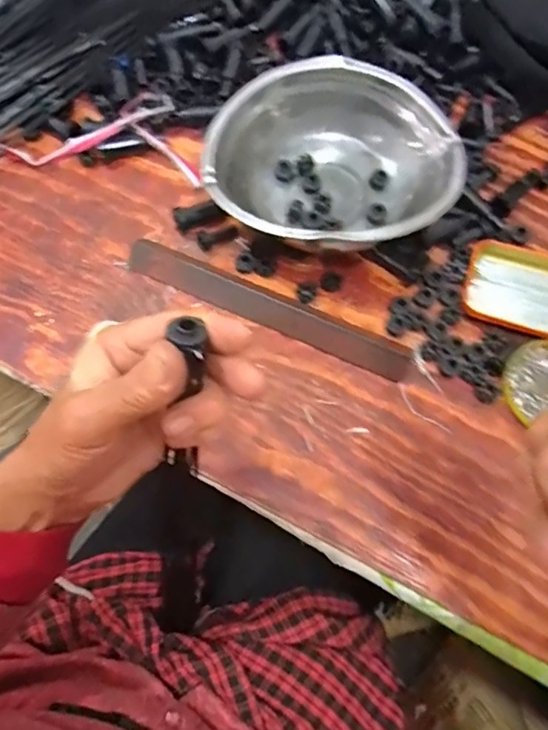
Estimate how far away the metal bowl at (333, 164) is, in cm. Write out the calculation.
Edges: (201, 153), (465, 153)
Real span ≈ 23.5 cm
Apparent span = 465 − 201 = 264 px
Focal length ≈ 530 px
Depth = focal length × real span / apparent span = 530 × 23.5 / 264 = 47.2 cm
